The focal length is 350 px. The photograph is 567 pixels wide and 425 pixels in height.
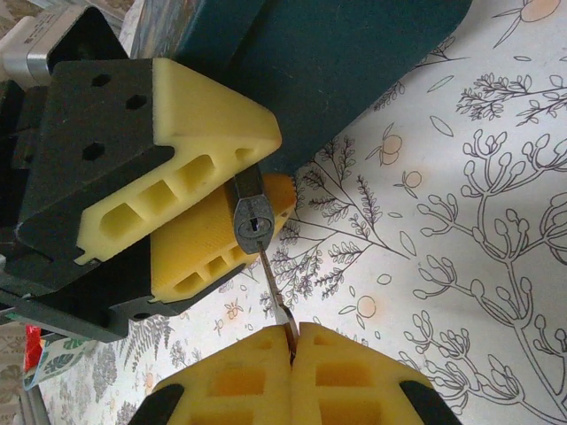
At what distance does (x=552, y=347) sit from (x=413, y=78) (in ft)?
0.37

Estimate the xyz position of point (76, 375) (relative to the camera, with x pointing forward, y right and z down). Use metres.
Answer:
(0.414, -0.254, 0.198)

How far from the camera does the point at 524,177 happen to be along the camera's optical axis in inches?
4.30

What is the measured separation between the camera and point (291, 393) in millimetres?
62

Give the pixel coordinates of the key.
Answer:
[268,274]

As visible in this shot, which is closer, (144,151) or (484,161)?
(144,151)

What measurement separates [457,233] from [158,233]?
0.11m

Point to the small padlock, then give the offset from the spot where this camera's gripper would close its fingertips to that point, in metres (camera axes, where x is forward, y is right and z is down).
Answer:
[255, 221], offset (0.017, -0.011, -0.033)

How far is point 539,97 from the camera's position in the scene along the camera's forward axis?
0.11 meters

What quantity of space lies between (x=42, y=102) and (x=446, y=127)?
140 millimetres

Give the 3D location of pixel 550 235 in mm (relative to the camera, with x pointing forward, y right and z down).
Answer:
(101, 78, 7)

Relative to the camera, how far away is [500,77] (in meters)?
0.12

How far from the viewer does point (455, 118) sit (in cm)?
13.1

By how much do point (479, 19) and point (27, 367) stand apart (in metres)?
0.50

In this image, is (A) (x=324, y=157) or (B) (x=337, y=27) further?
(A) (x=324, y=157)

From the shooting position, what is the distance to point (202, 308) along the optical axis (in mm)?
235

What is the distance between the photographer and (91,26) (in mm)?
145

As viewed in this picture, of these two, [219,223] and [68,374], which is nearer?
[219,223]

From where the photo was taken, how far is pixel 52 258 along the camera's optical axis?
0.08m
